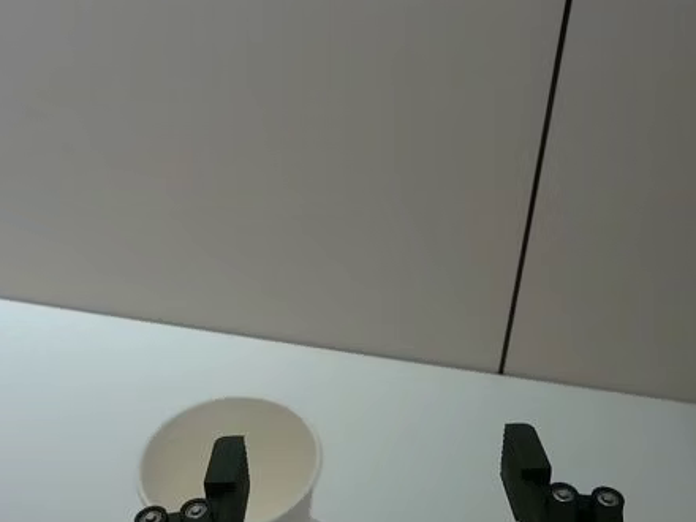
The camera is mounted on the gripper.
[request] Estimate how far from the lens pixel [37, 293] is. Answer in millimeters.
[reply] Close to 605 mm.
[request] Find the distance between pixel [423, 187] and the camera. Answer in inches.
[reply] The camera is 18.3 in from pixel [423, 187].
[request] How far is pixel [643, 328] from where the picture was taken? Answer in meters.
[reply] It's about 0.476 m away.
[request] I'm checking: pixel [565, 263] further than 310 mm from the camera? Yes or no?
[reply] Yes.
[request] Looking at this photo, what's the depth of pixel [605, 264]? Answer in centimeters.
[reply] About 45.9 cm.
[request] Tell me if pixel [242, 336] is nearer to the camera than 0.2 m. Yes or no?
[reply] No.
